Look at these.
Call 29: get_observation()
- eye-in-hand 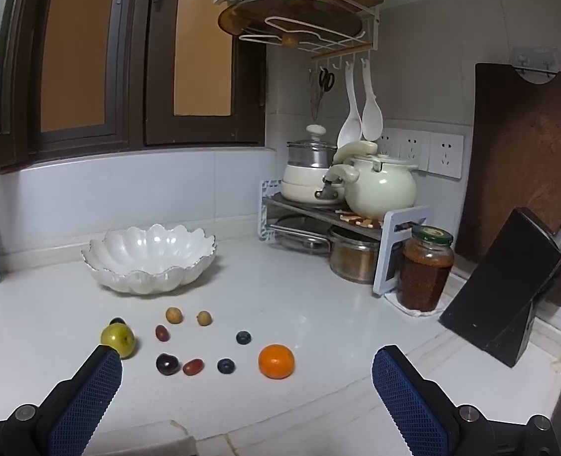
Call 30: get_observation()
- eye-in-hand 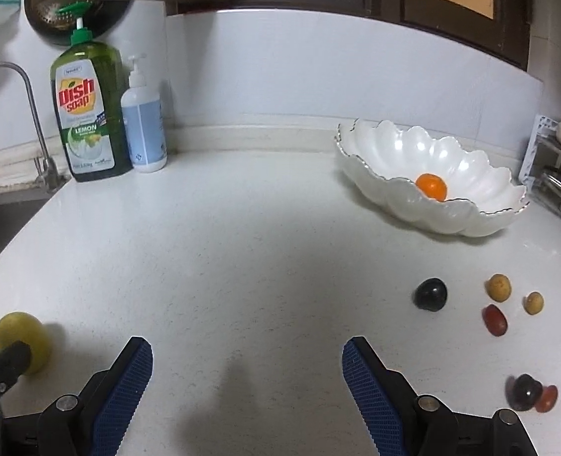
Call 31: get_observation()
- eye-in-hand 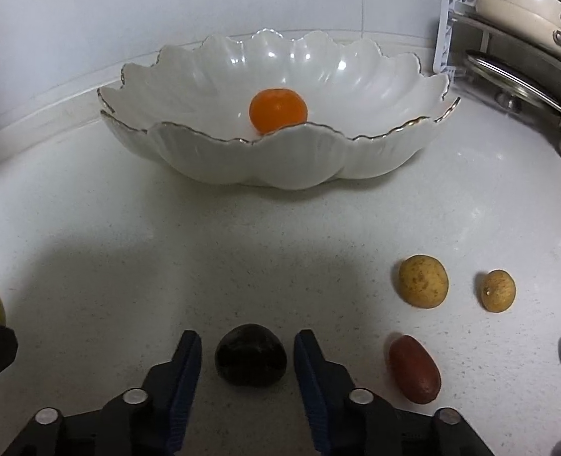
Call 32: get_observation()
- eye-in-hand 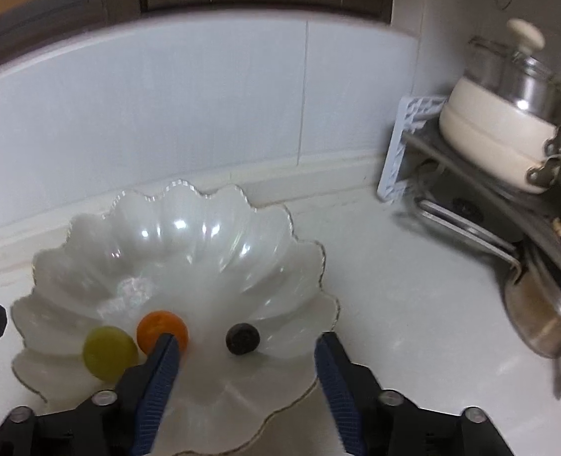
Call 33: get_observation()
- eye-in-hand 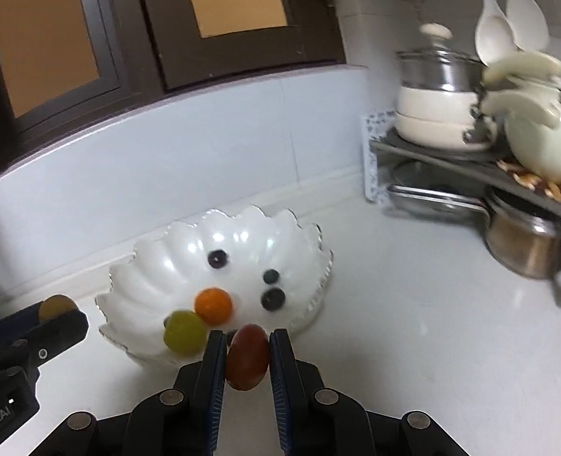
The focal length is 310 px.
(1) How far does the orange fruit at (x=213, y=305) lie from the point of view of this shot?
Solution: 330 millimeters.
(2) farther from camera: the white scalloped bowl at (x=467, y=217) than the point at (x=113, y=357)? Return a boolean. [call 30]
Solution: True
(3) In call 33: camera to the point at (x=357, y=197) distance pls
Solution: 591 millimeters.
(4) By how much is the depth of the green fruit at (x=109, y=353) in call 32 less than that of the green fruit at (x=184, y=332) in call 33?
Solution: 89 millimeters.
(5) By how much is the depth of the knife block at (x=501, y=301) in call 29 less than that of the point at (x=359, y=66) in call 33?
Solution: 146 millimeters.
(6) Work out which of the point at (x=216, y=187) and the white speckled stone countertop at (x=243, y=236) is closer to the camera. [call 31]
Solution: The white speckled stone countertop at (x=243, y=236).
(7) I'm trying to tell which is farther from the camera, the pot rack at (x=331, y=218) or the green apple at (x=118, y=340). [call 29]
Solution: The pot rack.
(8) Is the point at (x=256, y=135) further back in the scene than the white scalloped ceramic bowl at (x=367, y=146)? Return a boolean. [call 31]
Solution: True
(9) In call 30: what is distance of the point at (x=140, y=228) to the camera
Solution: 317 millimeters.
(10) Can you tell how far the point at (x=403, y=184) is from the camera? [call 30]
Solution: 283 millimeters.
